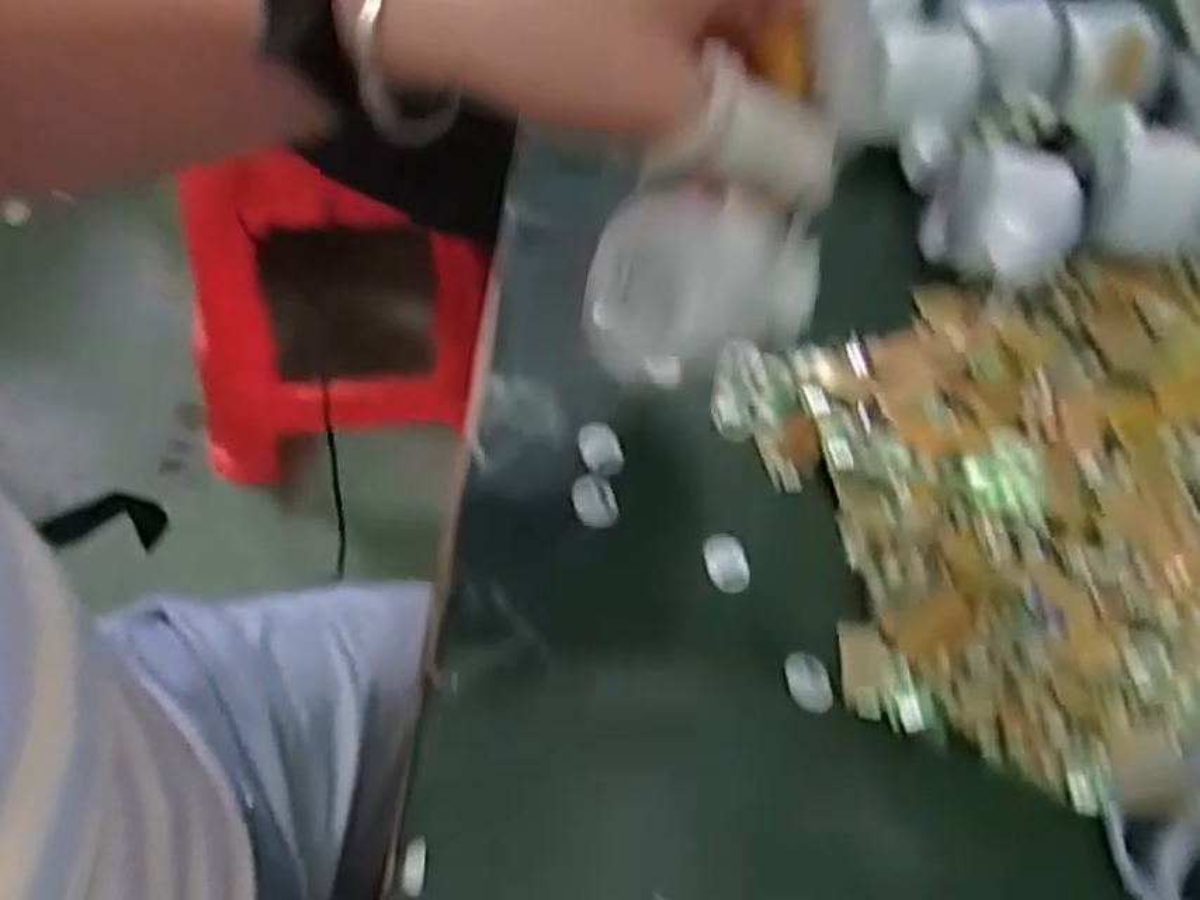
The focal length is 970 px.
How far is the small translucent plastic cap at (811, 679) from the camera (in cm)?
35.8
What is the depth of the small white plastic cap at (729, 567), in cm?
38.8
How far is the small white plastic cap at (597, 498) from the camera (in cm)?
39.3
